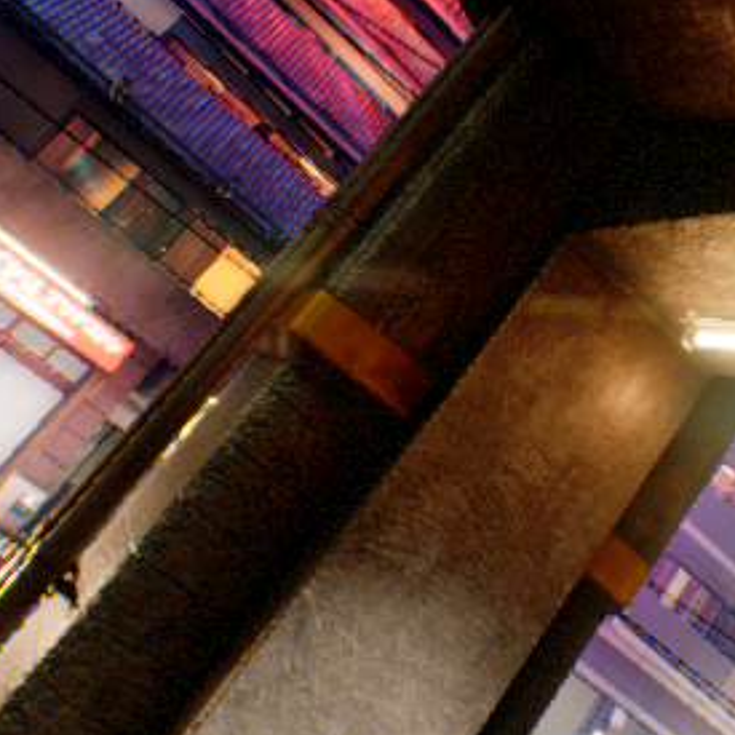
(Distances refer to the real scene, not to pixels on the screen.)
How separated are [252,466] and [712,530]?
19.7 m

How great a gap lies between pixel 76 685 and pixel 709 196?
14.4ft

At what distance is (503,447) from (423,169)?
1.94 meters

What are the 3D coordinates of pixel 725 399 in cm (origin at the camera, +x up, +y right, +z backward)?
(-24, 276, -629)

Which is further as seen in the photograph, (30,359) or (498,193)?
(30,359)

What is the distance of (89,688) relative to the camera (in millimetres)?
5203

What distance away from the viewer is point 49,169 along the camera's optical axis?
53.2 ft

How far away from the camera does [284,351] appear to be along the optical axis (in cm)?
568

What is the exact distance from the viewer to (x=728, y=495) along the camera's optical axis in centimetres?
2419

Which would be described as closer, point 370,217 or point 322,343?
point 322,343

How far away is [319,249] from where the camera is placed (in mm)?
5684

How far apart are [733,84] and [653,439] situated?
252cm

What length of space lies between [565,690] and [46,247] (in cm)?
2296

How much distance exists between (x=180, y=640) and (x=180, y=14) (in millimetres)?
17425

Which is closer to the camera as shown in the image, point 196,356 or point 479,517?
point 479,517

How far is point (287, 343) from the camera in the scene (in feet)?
18.4

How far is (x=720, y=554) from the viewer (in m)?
22.2

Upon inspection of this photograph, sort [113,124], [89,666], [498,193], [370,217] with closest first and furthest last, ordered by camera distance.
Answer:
[89,666]
[498,193]
[370,217]
[113,124]

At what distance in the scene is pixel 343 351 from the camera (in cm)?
542

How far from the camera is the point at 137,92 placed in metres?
16.7

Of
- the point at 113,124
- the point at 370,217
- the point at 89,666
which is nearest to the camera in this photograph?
the point at 89,666

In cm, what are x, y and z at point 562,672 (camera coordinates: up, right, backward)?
(-215, 142, -616)

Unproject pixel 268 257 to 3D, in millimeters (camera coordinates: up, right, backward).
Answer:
(2429, -2018, -18762)
